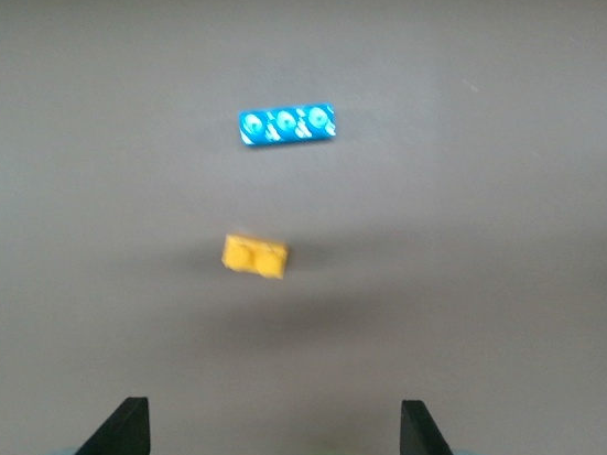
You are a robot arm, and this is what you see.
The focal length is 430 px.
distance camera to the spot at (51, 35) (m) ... 0.461
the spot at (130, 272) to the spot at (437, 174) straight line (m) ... 0.366
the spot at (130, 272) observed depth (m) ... 0.489
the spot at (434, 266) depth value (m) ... 0.489
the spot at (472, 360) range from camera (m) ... 0.501
